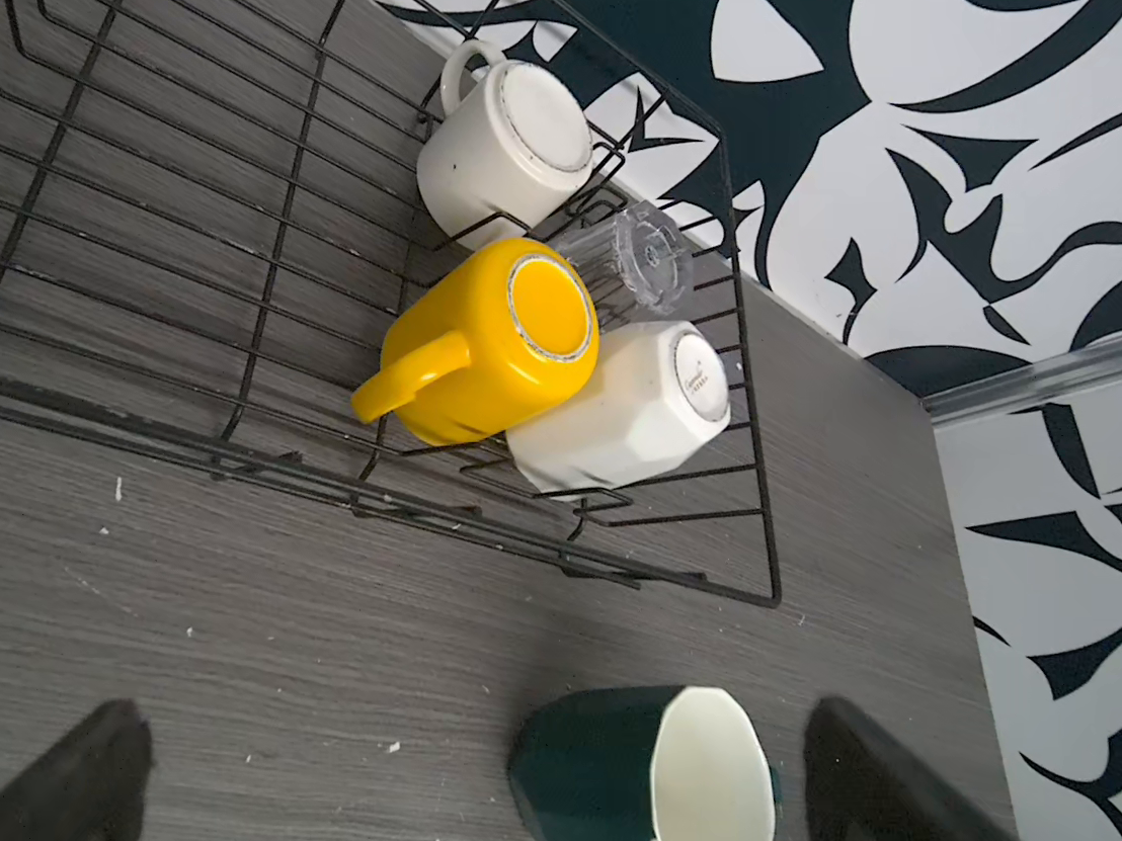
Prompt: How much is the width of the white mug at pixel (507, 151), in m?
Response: 0.093 m

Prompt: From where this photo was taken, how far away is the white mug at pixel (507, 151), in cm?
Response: 37.0 cm

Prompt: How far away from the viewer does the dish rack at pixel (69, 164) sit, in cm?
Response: 32.8 cm

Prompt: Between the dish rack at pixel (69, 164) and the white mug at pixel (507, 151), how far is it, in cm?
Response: 22.1 cm

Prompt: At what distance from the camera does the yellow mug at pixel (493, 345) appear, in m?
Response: 0.294 m

